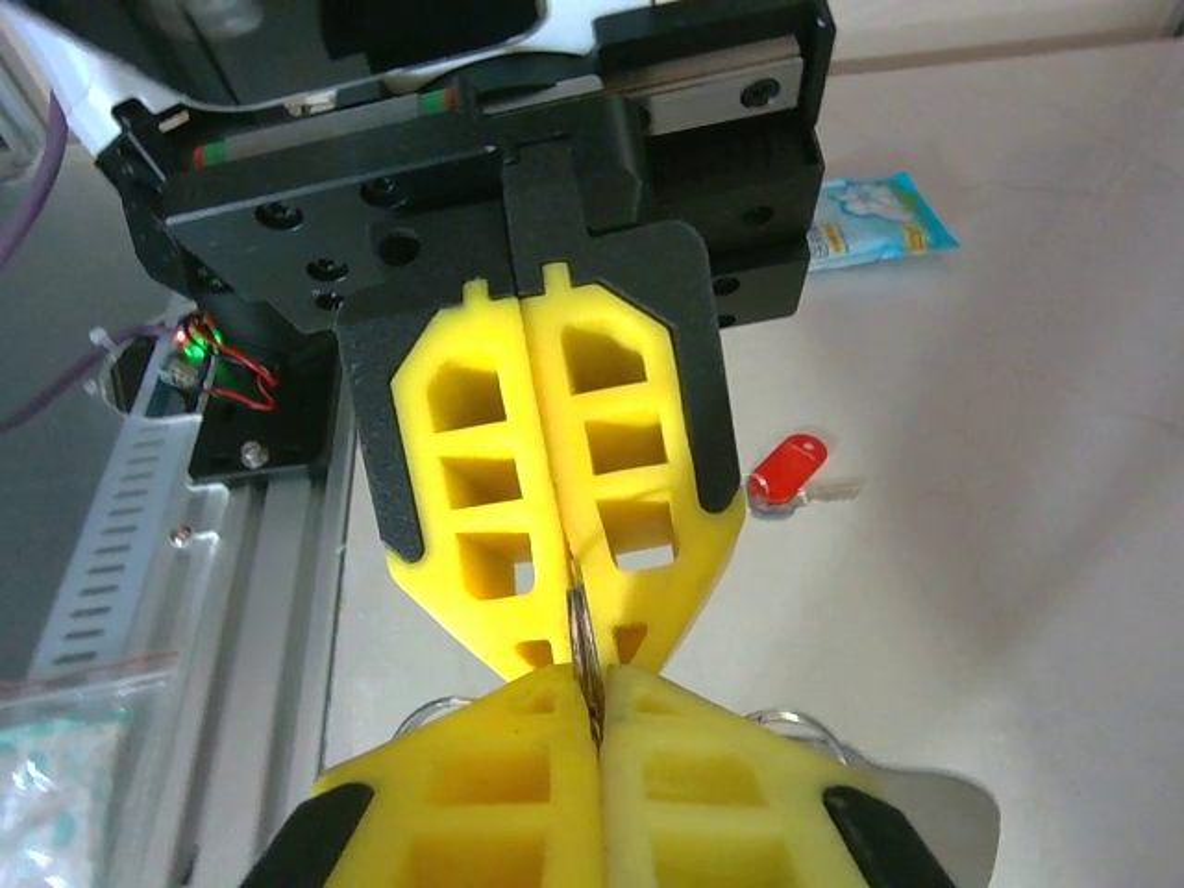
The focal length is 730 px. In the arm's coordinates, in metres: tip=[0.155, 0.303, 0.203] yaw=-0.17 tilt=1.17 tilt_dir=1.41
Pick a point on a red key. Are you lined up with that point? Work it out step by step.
Red key: pixel (790, 468)
Spot straight below the gripper: below the picture
Gap right in the picture ≈ 0.088 m
Gap up in the picture ≈ 0.181 m
Picture right, in the arm's axes = (cos(yaw), sin(yaw)) = (cos(-0.17), sin(-0.17)) = (0.986, -0.169)
Picture up, in the arm's axes = (-sin(yaw), cos(yaw)) = (0.169, 0.986)
Move = gap right * picture right + gap up * picture up = 0.088 * (0.986, -0.169) + 0.181 * (0.169, 0.986) = (0.117, 0.164) m
New position = tip + move = (0.155, 0.303) + (0.117, 0.164) = (0.272, 0.467) m
Distance to move = sqrt(0.117^2 + 0.164^2) = 0.201 m
Lined up (within 0.02 m)? 0.201 >= 0.02, so no
